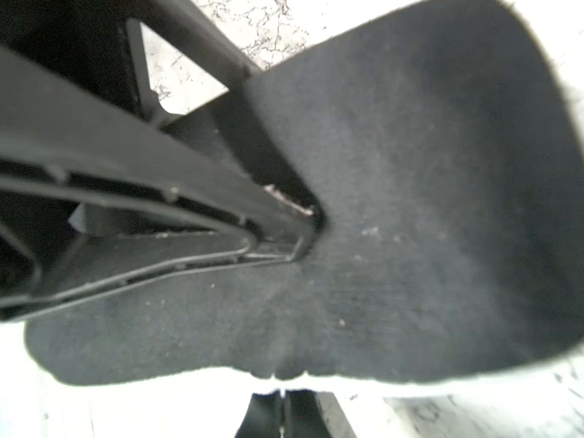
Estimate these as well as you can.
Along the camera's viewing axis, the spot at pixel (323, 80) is 7.4 centimeters out.
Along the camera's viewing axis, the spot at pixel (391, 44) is 7.0 centimeters out.
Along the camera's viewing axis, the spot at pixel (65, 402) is 16.0 centimeters out.
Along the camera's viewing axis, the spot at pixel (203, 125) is 8.6 centimeters out.
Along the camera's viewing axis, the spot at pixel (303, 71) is 7.6 centimeters out.
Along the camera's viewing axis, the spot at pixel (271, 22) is 13.9 centimeters out.
